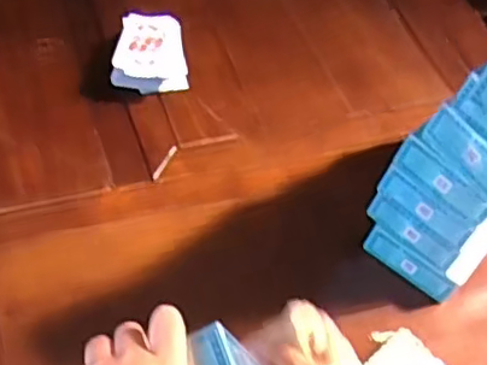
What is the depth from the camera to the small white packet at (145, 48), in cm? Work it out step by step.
Opposite edges: (149, 14), (149, 94)
Actual size across the view: about 9.3 cm
Size in pixels = 94 - 14 = 80 px
Focal length: about 720 px
Depth = focal length * actual size / size in pixels = 720 * 9.3 / 80 = 83.7 cm
